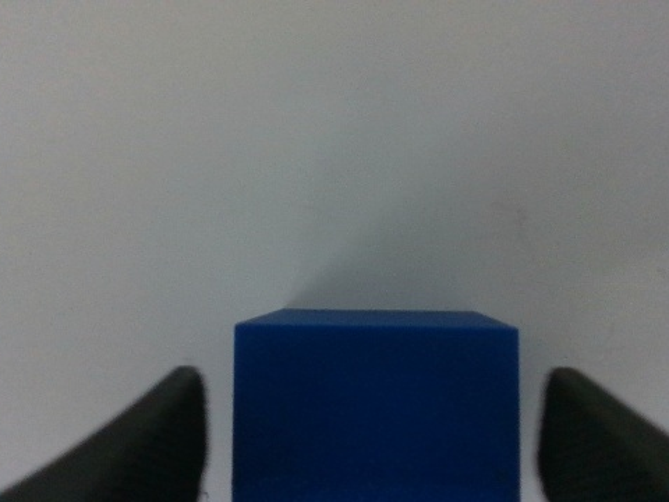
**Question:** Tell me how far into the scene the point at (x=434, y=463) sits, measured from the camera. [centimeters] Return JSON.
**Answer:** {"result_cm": 10.8}

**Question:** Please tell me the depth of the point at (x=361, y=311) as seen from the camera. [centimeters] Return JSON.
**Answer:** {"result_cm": 15.4}

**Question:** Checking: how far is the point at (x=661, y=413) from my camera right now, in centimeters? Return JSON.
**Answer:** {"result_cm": 15.6}

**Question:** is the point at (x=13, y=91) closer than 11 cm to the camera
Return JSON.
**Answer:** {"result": false}

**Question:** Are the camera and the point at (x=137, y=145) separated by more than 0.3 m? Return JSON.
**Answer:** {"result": false}

